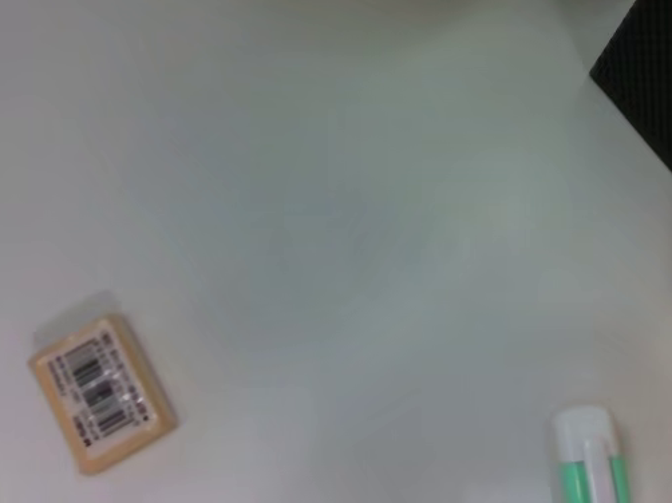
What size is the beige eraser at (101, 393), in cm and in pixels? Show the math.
Physical span ≈ 3.3 cm
Endpoints: (71, 334), (132, 453)
Span in the image = √((132 - 71)² + (453 - 334)²) = 134 px
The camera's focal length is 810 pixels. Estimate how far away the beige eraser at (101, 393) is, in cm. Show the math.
Depth = focal length × physical span / span in the image = 810 × 3.3 / 134 = 19.9 cm
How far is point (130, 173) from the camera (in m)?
0.218
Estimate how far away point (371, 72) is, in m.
0.230
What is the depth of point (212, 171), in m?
0.220
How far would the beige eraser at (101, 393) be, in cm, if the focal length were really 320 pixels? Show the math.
Depth = focal length × physical span / span in the image = 320 × 3.3 / 134 = 7.9 cm
